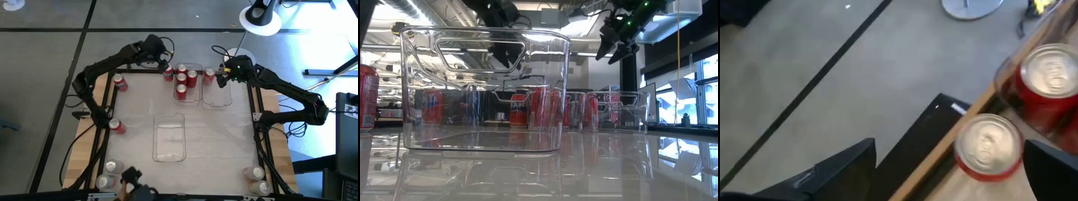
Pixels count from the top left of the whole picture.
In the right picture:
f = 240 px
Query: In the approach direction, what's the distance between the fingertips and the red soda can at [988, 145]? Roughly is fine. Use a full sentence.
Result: In the gripper's forward direction, the gap from the tips to the red soda can at [988, 145] measures 9 centimetres.
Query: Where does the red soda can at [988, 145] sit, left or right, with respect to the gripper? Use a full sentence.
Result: To line up with the red soda can at [988, 145], the gripper must shift right.
